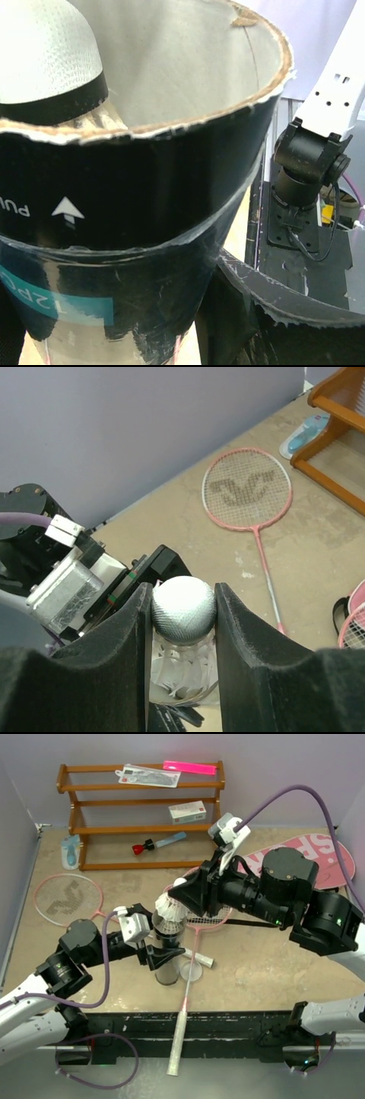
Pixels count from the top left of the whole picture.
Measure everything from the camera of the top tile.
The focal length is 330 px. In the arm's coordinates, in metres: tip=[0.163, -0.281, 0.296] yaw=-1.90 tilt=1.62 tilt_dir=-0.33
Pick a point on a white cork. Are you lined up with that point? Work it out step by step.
White cork: at (36, 53)
Spot straight below the gripper: (121, 240)
Error right in the image ≈ -0.013 m
Error up in the image ≈ -0.008 m (measured parallel to the ground, though from here the point appears above the landing spot)
Image right, in the arm's axes = (cos(yaw), sin(yaw)) = (cos(-1.90), sin(-1.90)) = (-0.323, -0.946)
Image up, in the arm's axes = (-sin(yaw), cos(yaw)) = (0.946, -0.323)
Move = error right · image right + error up · image up = -0.013 · (-0.323, -0.946) + (-0.008) · (0.946, -0.323) = (-0.003, 0.015) m
New position = tip + move = (0.163, -0.281) + (-0.003, 0.015) = (0.160, -0.266) m
Length of the move = √((-0.003)² + 0.015²) = 0.015 m
Lined up (within 0.02 m)? 0.015 < 0.02, so yes
